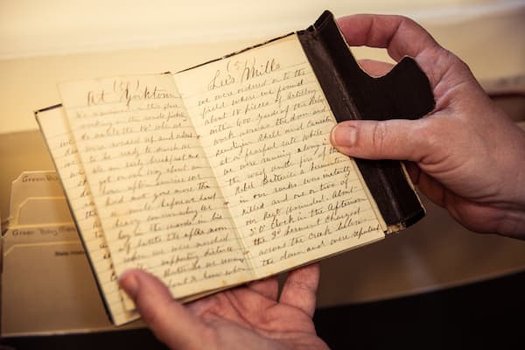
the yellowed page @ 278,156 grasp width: 0.076 m.
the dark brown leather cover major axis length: 0.134 m.
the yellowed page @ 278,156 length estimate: 0.128 m.
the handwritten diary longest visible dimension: 0.212 m.
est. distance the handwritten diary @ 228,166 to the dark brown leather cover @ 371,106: 0.094 m.
